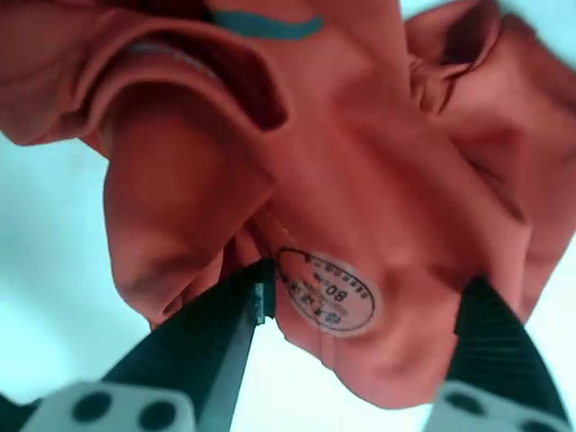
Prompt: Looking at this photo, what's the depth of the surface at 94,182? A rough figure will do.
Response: Approximately 18 centimeters.

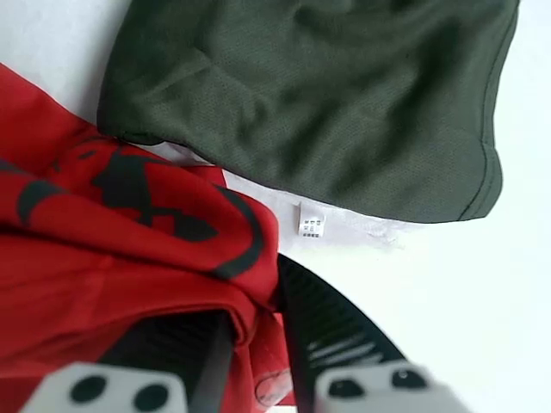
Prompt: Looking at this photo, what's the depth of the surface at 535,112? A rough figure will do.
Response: Approximately 25 centimeters.

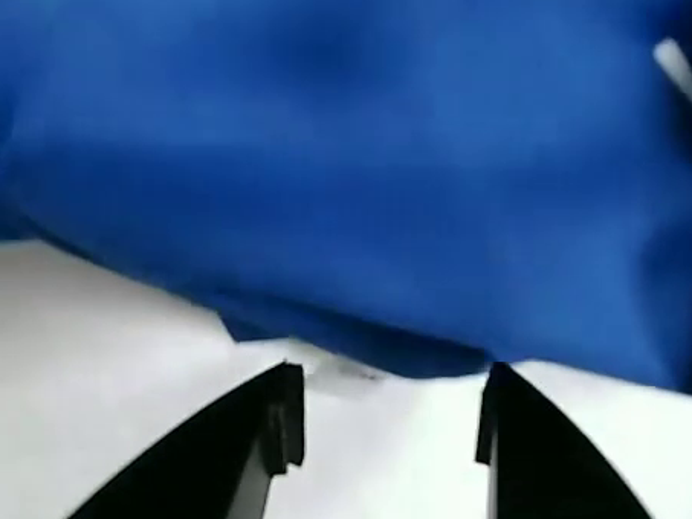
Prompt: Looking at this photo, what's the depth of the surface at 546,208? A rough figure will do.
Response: Approximately 12 centimeters.

